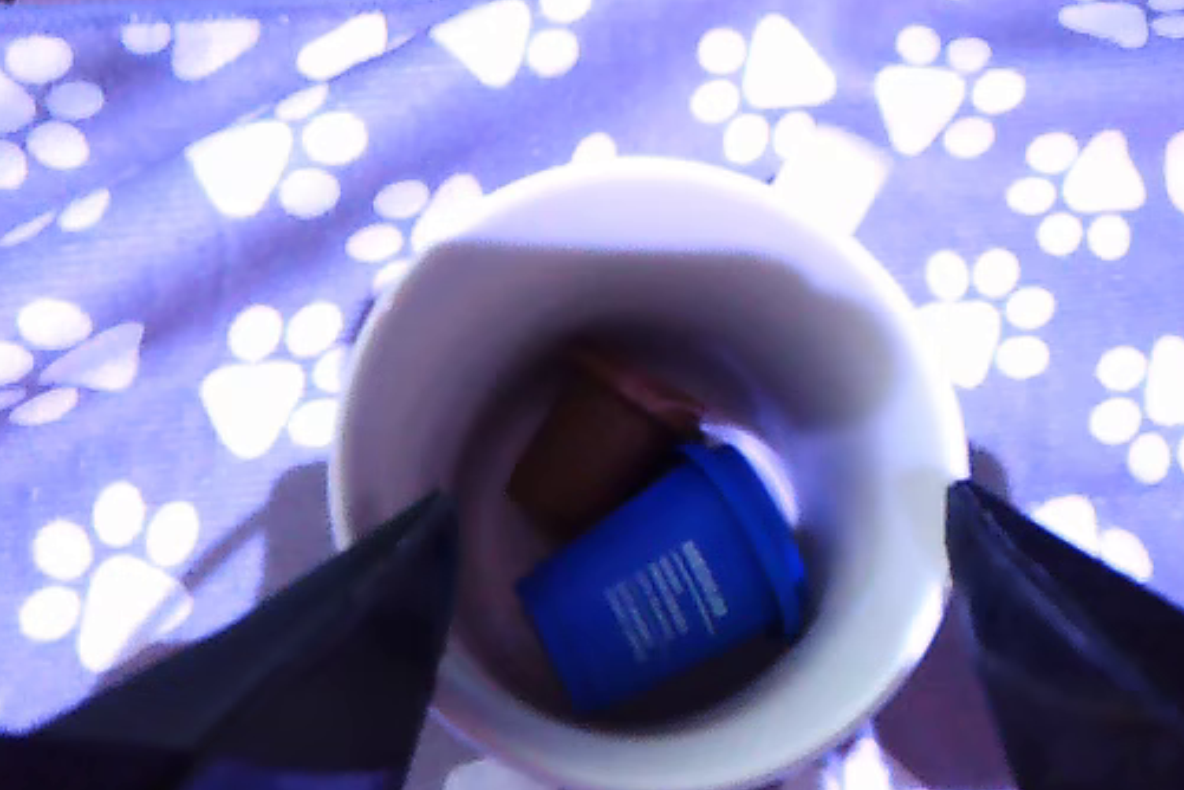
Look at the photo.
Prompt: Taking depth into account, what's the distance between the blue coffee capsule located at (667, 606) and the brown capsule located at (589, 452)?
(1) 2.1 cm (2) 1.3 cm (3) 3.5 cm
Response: 3

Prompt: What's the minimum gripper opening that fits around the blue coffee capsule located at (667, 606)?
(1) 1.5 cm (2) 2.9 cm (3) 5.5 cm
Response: 2

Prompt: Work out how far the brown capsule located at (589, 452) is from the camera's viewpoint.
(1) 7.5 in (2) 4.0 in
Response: 1

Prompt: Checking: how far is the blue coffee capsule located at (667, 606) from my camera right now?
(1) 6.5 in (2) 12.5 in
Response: 1

